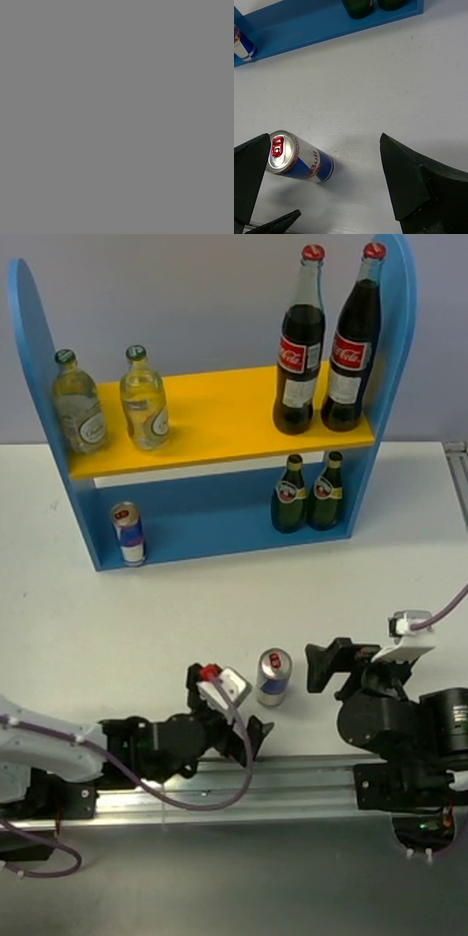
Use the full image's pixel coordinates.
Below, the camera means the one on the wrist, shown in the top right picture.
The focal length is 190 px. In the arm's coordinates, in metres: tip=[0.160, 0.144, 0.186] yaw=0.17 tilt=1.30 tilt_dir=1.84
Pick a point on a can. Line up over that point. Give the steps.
Can: pixel (300, 160)
Spot straight below the gripper: (368, 170)
Offset right in the image ≈ -0.059 m
Offset up in the image ≈ -0.001 m
Image right, in the arm's axes = (cos(yaw), sin(yaw)) = (cos(0.17), sin(0.17)) = (0.986, 0.169)
Image up, in the arm's axes = (-sin(yaw), cos(yaw)) = (-0.169, 0.986)
Move = offset right · image right + offset up · image up = -0.059 · (0.986, 0.169) + (-0.001) · (-0.169, 0.986) = (-0.058, -0.011) m
Goal = tip + move = (0.160, 0.144) + (-0.058, -0.011) = (0.102, 0.133) m
Distance to move = √((-0.058)² + (-0.011)²) = 0.059 m
Lined up before moving (within 0.02 m)? 0.059 ≥ 0.02, so no
